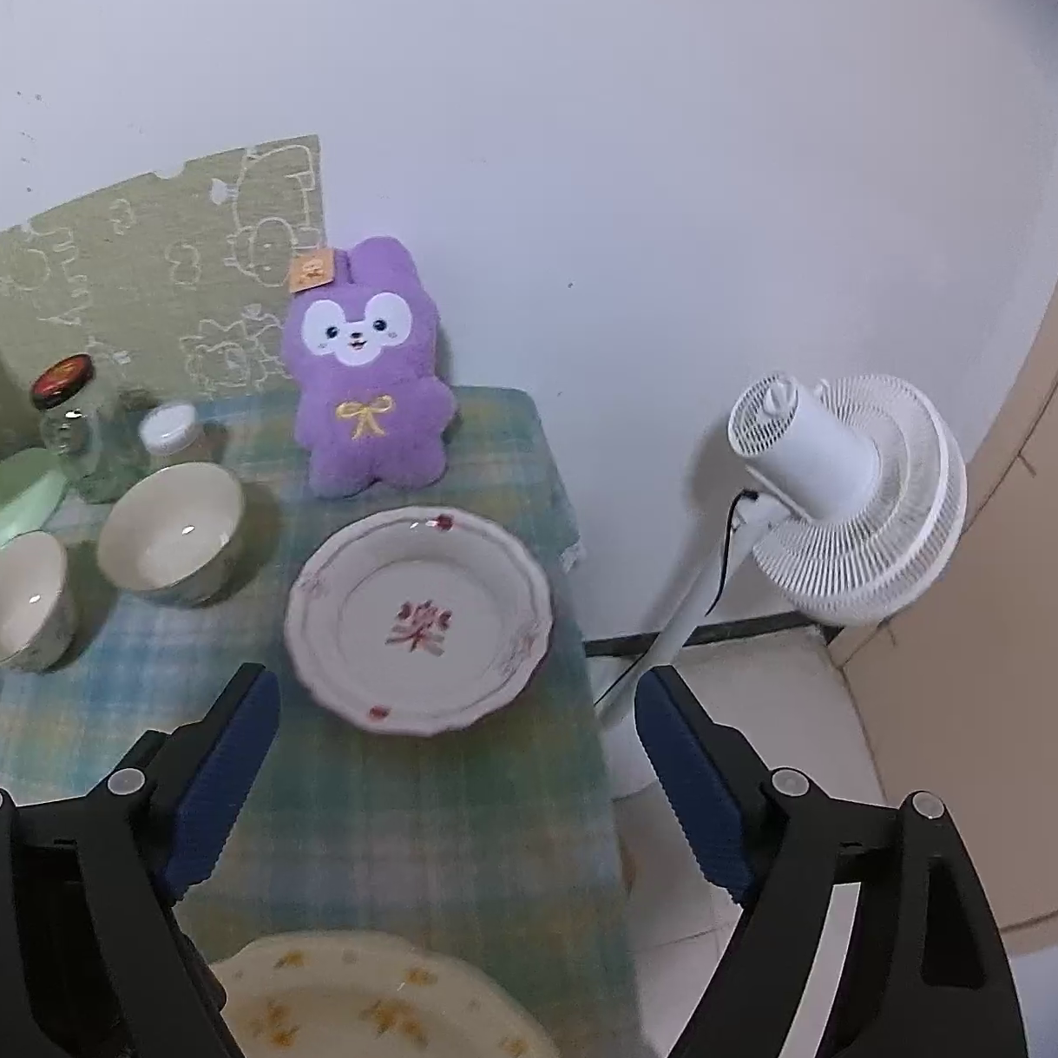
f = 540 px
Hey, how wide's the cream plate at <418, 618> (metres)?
0.173 metres

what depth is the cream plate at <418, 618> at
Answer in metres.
0.368 metres

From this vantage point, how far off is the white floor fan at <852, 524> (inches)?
16.9 inches

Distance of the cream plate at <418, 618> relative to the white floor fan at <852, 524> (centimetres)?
43.3 centimetres

